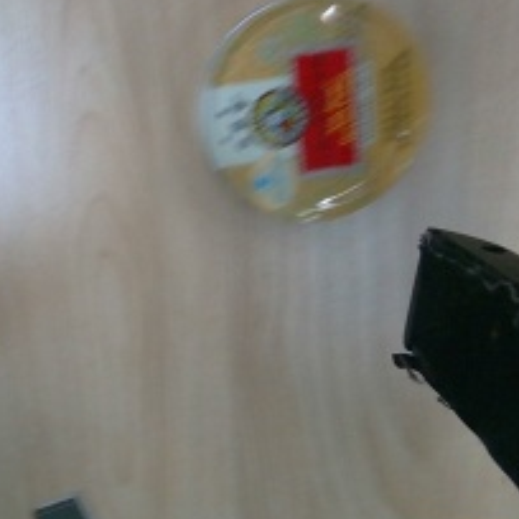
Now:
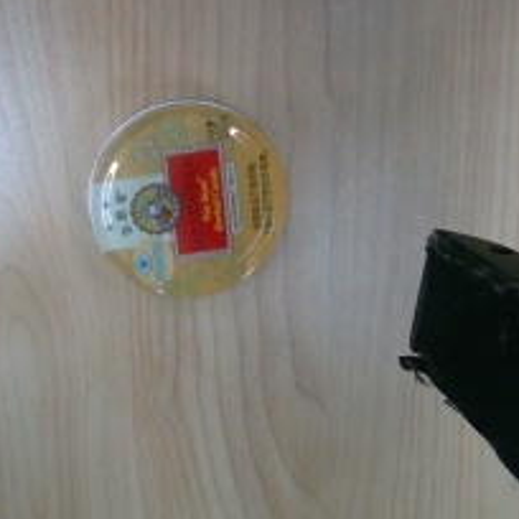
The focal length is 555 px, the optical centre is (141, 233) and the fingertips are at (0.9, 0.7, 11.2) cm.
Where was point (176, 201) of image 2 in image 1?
[302, 108]
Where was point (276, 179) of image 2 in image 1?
[417, 81]
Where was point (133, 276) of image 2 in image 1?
[248, 197]
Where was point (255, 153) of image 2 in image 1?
[395, 51]
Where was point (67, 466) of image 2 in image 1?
[155, 422]
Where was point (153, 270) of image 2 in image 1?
[272, 190]
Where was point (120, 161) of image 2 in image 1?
[239, 63]
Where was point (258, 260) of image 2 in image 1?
[387, 180]
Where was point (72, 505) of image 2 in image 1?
[159, 465]
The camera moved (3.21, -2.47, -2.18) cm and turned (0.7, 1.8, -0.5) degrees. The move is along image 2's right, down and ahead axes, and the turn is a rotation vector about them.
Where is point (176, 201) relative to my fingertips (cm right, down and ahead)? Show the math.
In image 1: (302, 108)
Lens distortion: small
Without the rotation = (302, 108) rotated by (-0.7, -1.8, 0.5) degrees = (284, 117)
Disparity in x = 284 - 176 = 108 px
Pixels from centre = 284 - 141 = 143 px
Depth = (focal length * move right - pixels from centre * move ahead) / disparity = (555 * 3.21 - 143 * (-2.18)) / 108 = (1781.55 - (-311.74)) / 108 = 2093.29 / 108 = 19.4 cm
Right of the camera = (x - centre x) * depth / focal length = (176 - 141) * 19.4 / 555 = 1.2 cm
Down from the camera = (y - centre y) * depth / focal length = (201 - 233) * 19.4 / 555 = -1.1 cm
From the fingertips = (right, down, depth) - fingertips = (1.2, -1.1, 19.4) - (0.9, 0.7, 11.2) = (0.3, -1.8, 8.2) cm
Between the fingers? no
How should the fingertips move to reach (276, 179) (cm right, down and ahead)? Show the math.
In image 1: (417, 81)
Lens distortion: small
Without the rotation = (417, 81) rotated by (-0.7, -1.8, 0.5) degrees = (396, 93)
Disparity in x = 396 - 276 = 120 px
Pixels from centre = 396 - 141 = 255 px
Depth = (focal length * move right - pixels from centre * move ahead) / disparity = (555 * 3.21 - 255 * (-2.18)) / 120 = (1781.55 - (-555.9)) / 120 = 2337.45 / 120 = 19.5 cm
Right of the camera = (x - centre x) * depth / focal length = (276 - 141) * 19.5 / 555 = 4.7 cm
Down from the camera = (y - centre y) * depth / focal length = (179 - 233) * 19.5 / 555 = -1.9 cm
From the fingertips = (right, down, depth) - fingertips = (4.7, -1.9, 19.5) - (0.9, 0.7, 11.2) = (3.8, -2.6, 8.3) cm
Between the fingers? no
